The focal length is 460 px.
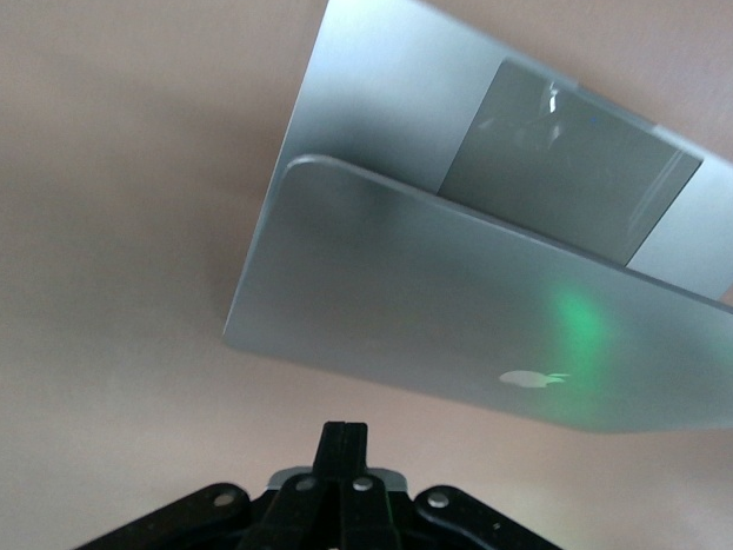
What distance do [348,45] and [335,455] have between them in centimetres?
17.6

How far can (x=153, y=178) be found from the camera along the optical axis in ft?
0.769

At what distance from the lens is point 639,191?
0.266 m

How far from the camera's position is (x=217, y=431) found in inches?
13.26

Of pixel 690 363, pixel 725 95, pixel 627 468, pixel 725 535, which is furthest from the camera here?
pixel 725 535

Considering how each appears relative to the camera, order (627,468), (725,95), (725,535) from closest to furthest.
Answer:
1. (725,95)
2. (627,468)
3. (725,535)

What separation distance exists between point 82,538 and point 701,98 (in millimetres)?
547

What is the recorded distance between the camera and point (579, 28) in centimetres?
21.9

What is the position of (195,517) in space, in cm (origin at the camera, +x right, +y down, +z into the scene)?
(-3.8, 5.5, 10.2)

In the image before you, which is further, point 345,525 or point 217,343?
point 217,343

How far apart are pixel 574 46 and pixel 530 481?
1.194 feet

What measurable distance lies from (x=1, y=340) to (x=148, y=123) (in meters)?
0.170

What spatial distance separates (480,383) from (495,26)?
23.0cm

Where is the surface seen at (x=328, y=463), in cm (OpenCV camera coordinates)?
(-1.1, 5.4, 13.1)

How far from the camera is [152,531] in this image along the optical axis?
0.320 ft

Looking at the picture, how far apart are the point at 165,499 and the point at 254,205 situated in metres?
0.273

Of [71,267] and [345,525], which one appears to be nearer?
[345,525]

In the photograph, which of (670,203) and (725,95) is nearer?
(725,95)

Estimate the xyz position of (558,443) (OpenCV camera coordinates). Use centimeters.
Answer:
(16.7, 14.7, 39.1)

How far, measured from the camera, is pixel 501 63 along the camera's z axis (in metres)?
0.221

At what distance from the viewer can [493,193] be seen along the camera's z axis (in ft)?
0.844

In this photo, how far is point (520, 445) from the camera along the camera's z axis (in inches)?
15.22

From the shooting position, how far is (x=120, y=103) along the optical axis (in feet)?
0.702
